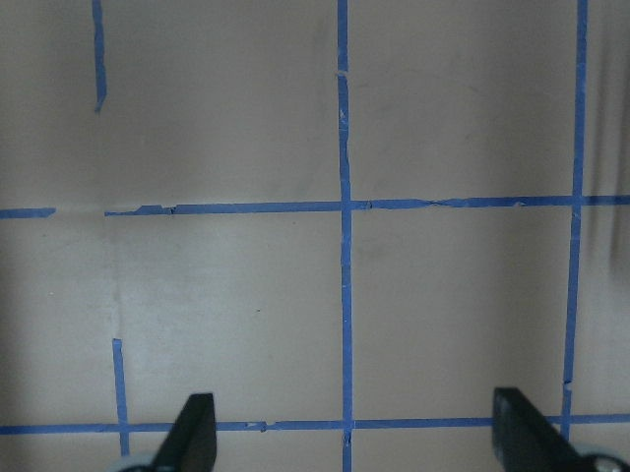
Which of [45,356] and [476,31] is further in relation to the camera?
[45,356]

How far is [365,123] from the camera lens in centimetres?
46.4

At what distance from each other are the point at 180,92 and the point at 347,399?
0.367m

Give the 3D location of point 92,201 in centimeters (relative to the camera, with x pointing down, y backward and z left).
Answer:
(-3.6, -47.4, 23.3)

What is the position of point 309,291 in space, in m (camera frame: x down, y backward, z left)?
(0.059, -0.484, 0.008)

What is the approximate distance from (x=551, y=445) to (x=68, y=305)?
496 millimetres

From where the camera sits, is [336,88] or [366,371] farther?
[366,371]

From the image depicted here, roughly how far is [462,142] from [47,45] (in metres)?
0.429

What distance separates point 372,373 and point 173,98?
1.161 feet

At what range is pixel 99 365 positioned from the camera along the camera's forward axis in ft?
1.622

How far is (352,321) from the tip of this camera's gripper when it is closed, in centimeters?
33.0

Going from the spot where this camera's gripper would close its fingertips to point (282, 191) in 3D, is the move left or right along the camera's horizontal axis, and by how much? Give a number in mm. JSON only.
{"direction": "left", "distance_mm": 48}

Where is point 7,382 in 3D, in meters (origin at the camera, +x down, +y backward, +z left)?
(0.160, -0.497, 0.339)

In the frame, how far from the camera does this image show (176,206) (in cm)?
47.5

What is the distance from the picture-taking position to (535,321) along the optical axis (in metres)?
0.486

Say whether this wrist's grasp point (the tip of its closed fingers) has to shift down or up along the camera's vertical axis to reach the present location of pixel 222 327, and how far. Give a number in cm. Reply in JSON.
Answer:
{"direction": "down", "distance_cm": 4.1}

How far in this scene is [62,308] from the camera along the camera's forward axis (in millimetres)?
487

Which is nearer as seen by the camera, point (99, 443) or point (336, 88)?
point (336, 88)

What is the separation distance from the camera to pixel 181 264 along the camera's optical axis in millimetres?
481

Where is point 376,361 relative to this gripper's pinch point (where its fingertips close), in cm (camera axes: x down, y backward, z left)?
(7.7, -33.2, -5.2)

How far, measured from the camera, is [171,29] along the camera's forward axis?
45.5 centimetres

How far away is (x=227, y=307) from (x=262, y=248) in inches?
2.90

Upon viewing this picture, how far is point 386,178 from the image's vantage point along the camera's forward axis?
470 mm

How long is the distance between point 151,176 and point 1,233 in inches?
6.74

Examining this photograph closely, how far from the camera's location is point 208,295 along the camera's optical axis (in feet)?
1.592
